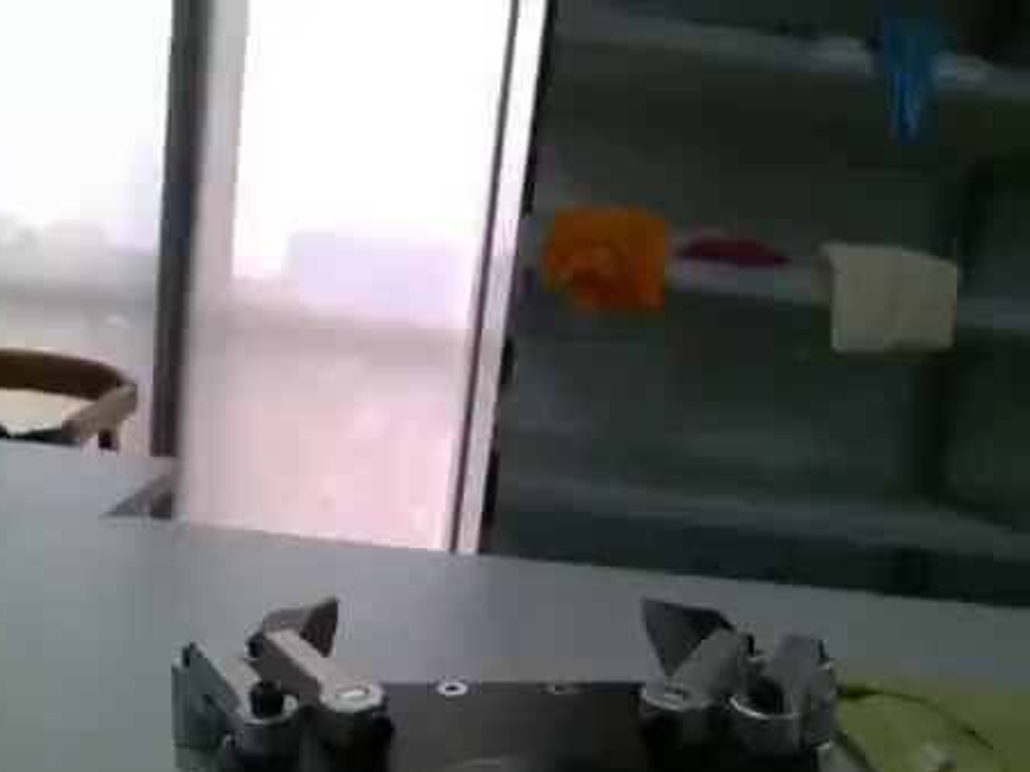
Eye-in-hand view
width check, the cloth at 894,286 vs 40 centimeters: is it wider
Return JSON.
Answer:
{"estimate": false}
